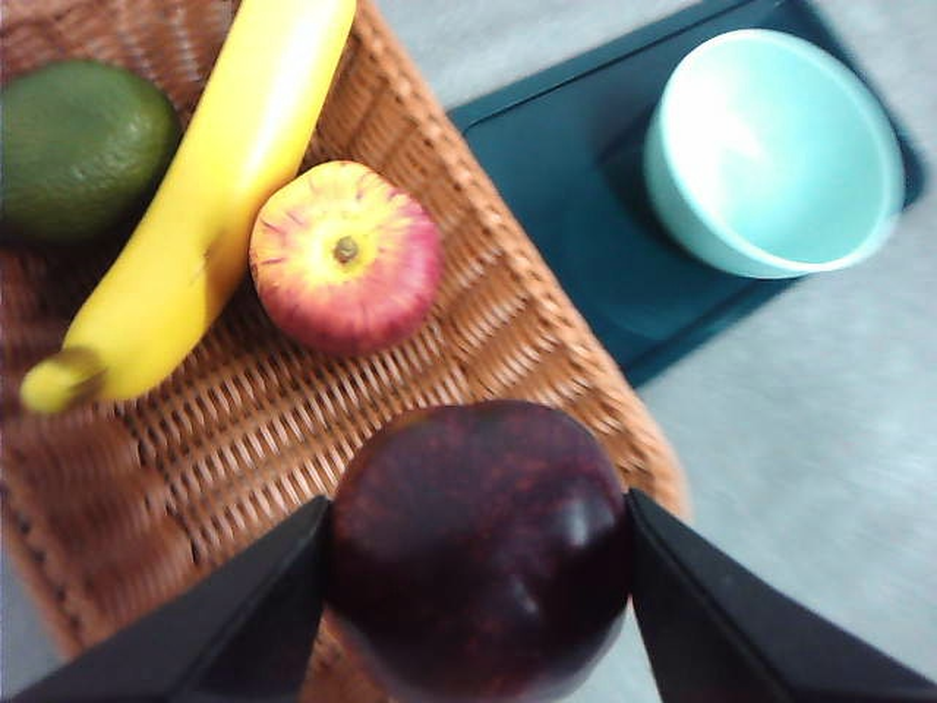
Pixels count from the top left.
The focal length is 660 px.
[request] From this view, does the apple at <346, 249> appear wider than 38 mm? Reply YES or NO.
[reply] YES
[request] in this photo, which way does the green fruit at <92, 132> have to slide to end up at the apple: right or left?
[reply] right
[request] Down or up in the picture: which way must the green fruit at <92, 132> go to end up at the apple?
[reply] down
